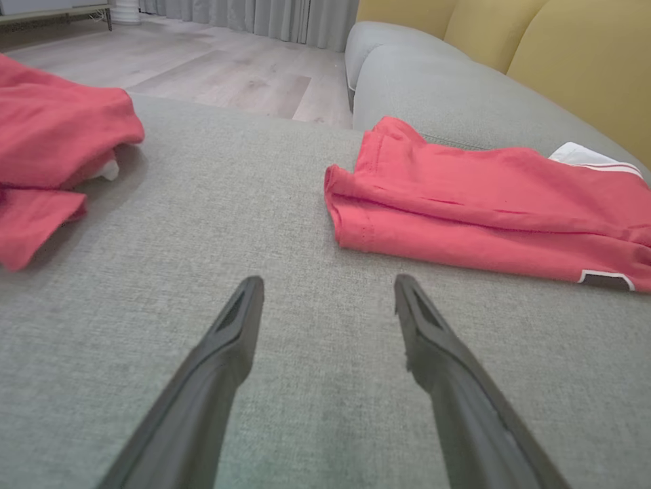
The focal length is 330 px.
(1) So which is further, the spot at (289, 473) or the spot at (615, 74)?
Solution: spot at (615, 74)
(2) For this image, determine the depth of the spot at (367, 62). Measure in cm.
Solution: 133.2
(3) Need the camera-distance difference: the spot at (26, 377) minus the spot at (426, 355). Measure in cm.
Solution: 3.7
